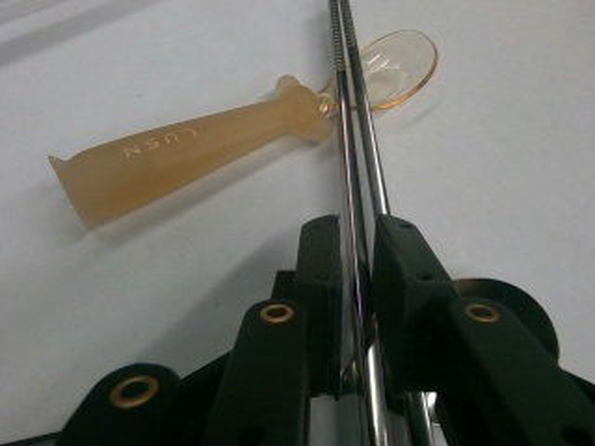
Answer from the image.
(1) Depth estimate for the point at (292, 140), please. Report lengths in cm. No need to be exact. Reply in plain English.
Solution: The distance between the lens and the point at (292, 140) is 14cm.
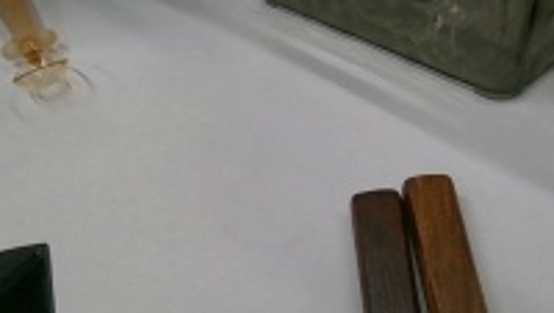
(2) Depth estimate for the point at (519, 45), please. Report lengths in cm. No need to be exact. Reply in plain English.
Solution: The distance between the lens and the point at (519, 45) is 21cm.
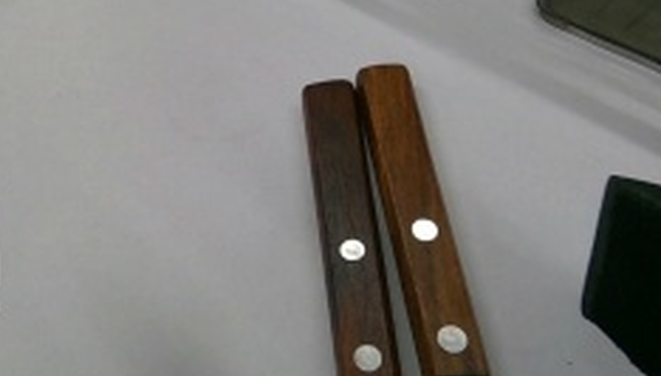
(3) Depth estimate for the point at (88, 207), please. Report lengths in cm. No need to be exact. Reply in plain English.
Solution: The distance between the lens and the point at (88, 207) is 17cm.
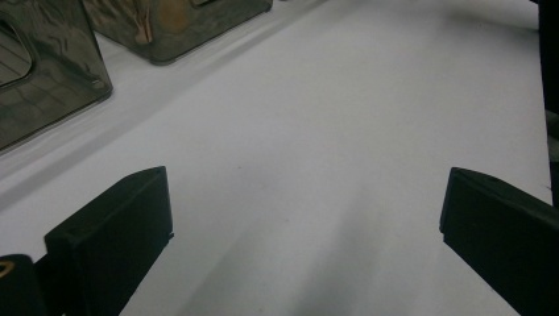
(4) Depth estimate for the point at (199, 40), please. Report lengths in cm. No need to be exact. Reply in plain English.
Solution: The distance between the lens and the point at (199, 40) is 22cm.
